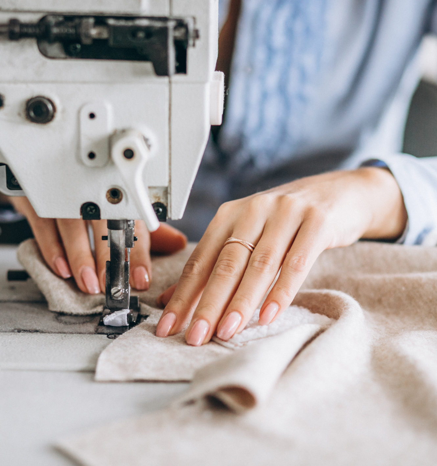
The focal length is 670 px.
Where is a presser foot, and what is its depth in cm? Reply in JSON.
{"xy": [130, 319], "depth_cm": 41.5}
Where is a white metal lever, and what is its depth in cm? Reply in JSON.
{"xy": [133, 170], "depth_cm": 36.9}
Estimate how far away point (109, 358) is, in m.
0.358
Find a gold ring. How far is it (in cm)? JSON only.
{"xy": [240, 242], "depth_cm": 43.6}
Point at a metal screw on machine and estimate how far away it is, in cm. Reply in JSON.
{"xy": [40, 110], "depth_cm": 37.1}
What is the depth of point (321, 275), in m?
0.490
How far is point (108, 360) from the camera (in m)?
0.356
